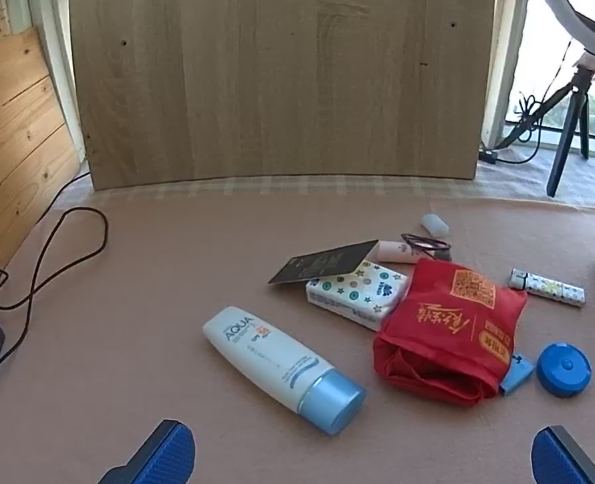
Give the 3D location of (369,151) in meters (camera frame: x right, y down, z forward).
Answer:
(0.091, -0.120, 0.521)

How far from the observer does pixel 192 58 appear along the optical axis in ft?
1.576

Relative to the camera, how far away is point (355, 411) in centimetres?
27.7

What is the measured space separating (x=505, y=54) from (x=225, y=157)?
0.422 metres

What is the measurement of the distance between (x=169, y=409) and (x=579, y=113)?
61.3 cm

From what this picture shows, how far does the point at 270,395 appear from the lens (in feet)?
0.941

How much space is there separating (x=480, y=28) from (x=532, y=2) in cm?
15.0

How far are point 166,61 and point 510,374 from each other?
52.7 centimetres

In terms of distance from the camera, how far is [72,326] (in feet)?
1.224

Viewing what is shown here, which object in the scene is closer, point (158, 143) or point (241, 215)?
point (241, 215)

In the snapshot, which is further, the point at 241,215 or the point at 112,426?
the point at 241,215

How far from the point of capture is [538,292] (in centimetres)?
34.7

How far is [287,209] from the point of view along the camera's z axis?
1.603ft

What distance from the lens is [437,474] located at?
23.6cm

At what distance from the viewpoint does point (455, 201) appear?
0.478m

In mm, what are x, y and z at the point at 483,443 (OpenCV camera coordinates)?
(133, 145, 248)

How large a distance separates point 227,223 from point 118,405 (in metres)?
0.242

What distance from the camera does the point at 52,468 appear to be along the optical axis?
0.840 feet

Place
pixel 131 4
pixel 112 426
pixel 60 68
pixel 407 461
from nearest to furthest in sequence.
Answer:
pixel 407 461, pixel 112 426, pixel 131 4, pixel 60 68

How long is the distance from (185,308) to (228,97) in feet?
0.912

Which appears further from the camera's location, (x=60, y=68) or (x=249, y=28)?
(x=60, y=68)

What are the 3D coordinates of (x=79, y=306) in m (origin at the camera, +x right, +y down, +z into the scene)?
(-0.238, 0.059, 0.394)

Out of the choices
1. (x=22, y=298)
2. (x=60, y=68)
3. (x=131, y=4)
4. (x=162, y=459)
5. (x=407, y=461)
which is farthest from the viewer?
(x=60, y=68)
